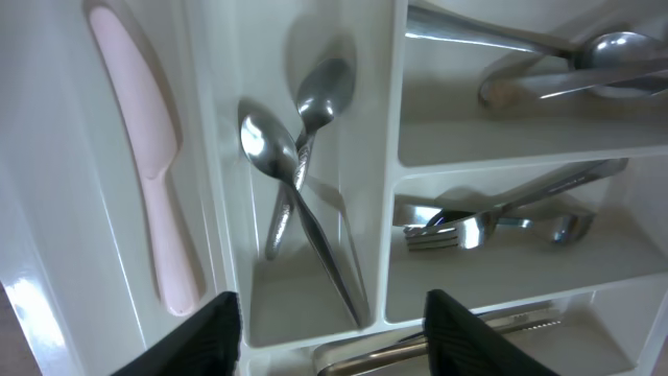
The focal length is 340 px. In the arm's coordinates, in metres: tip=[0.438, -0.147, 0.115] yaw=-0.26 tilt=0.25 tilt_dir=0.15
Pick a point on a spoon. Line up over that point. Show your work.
Spoon: pixel (328, 85)
Spot straight below the gripper: (289, 180)
Gap right in the picture ≈ 0.023 m
Gap up in the picture ≈ 0.054 m
Picture right, in the arm's axes = (cos(yaw), sin(yaw)) = (cos(-0.26), sin(-0.26)) = (0.966, -0.257)
Picture up, in the arm's axes = (-sin(yaw), cos(yaw)) = (0.257, 0.966)
Move = gap right × picture right + gap up × picture up = 0.023 × (0.966, -0.257) + 0.054 × (0.257, 0.966) = (0.036, 0.046) m
Target = tip + move = (0.438, -0.147) + (0.036, 0.046) = (0.474, -0.101) m
Distance to move = √(0.036² + 0.046²) = 0.058 m
Lined up already (within 0.02 m)? 0.058 ≥ 0.02, so no
